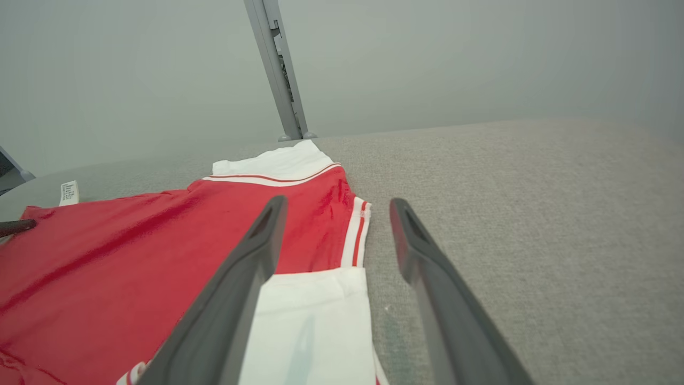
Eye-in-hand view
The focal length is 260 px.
Input: Pixel (414, 183) — depth?
A: 25 cm
B: 17 cm
Output: A: 25 cm
Input: Pixel (436, 42) — depth?
A: 29 cm
B: 52 cm
C: 9 cm
D: 16 cm
Output: B: 52 cm
Input: Pixel (538, 271) — depth?
A: 4 cm
B: 32 cm
C: 8 cm
D: 17 cm
Output: D: 17 cm
Input: Pixel (116, 295) — depth?
A: 20 cm
B: 9 cm
Output: A: 20 cm
Input: Pixel (100, 286) — depth?
A: 13 cm
B: 21 cm
C: 32 cm
D: 50 cm
Output: B: 21 cm
